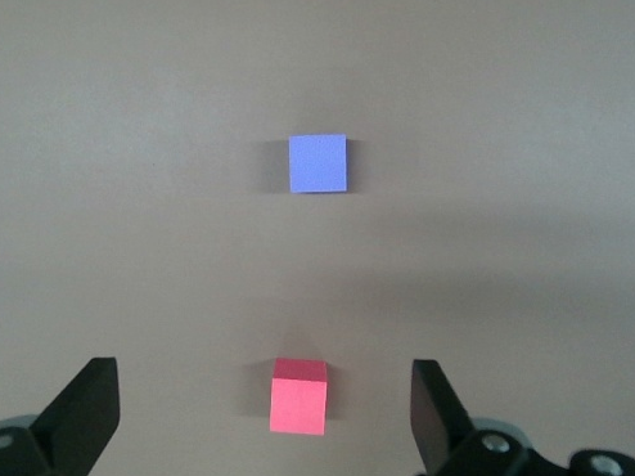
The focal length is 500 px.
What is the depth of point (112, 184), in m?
0.596
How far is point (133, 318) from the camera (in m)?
0.606
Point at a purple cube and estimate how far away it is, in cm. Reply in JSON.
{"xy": [318, 162], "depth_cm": 53.4}
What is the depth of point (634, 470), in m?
0.094
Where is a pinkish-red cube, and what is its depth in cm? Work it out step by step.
Position in the image: (300, 396)
Endpoints: (297, 434), (300, 360)
Size in the image = √((300 − 297)² + (434 − 360)²) = 74 px
Actual size ≈ 8.2 cm
Distance = focal length × actual size ÷ size in the image = 500 × 8.2 ÷ 74 = 55.4 cm
